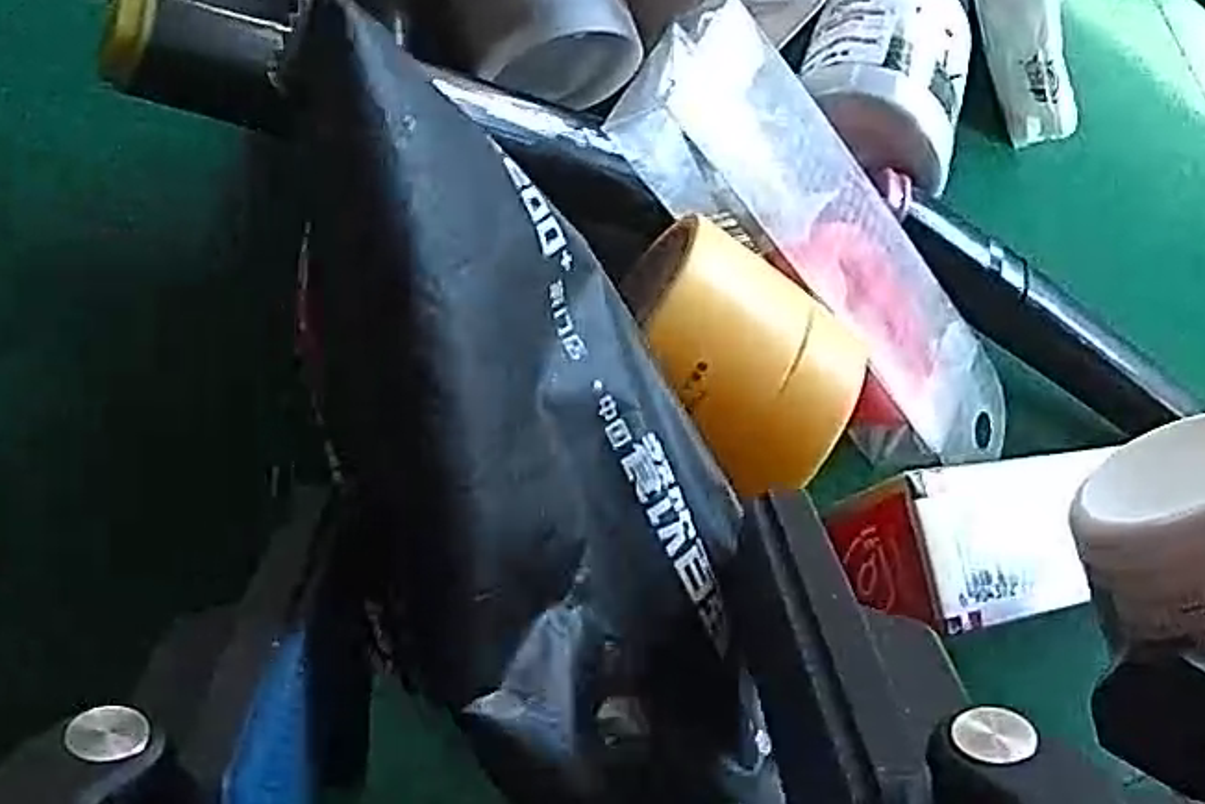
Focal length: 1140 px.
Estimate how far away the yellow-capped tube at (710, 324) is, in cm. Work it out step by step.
Actual span: about 3.9 cm
Edges: (642, 256), (836, 449)
Span in the image = sqrt((836 - 642)^2 + (449 - 256)^2) = 274 px
Depth = focal length * actual span / span in the image = 1140 * 3.9 / 274 = 16.2 cm
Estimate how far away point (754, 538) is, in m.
0.107
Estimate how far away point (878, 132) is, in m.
0.204
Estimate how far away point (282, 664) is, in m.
0.087
